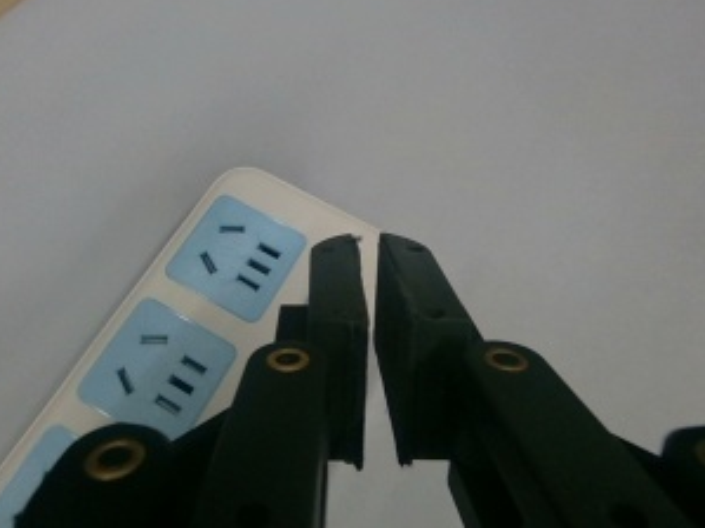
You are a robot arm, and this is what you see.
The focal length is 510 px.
the end socket width: 3 cm.
camera depth of the end socket: 16 cm.
